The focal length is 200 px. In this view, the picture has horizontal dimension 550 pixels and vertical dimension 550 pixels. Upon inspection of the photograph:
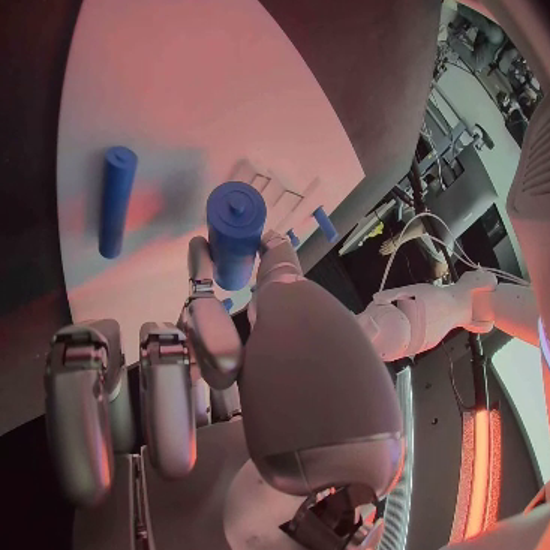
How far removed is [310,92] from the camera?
0.388ft

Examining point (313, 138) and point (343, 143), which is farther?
point (343, 143)

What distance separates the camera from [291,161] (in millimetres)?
166

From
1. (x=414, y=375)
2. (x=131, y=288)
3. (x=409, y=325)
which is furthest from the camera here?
(x=414, y=375)

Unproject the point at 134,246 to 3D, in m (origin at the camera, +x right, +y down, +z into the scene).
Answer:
(-0.094, -0.018, 0.115)

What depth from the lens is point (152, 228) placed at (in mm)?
117

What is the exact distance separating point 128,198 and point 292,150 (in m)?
0.128

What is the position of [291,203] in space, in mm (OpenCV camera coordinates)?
(16, -52, 181)

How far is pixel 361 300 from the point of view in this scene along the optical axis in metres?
2.705

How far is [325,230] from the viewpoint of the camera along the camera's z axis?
0.274 m

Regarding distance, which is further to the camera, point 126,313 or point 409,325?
point 409,325

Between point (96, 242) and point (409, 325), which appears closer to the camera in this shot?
point (96, 242)

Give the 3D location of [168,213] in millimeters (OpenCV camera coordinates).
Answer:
(-68, -34, 118)

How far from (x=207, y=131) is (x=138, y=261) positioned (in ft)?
0.300

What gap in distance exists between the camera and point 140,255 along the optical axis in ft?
0.411

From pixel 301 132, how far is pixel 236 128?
2.45 inches

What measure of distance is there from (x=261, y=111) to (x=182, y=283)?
0.516 ft

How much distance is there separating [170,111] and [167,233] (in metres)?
0.075

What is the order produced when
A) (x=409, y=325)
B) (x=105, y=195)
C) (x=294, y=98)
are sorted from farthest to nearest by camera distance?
1. (x=409, y=325)
2. (x=294, y=98)
3. (x=105, y=195)

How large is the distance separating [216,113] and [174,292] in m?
0.164

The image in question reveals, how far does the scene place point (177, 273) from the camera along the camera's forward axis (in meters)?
0.180

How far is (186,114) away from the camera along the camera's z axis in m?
0.080

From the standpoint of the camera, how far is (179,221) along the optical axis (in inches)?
5.15
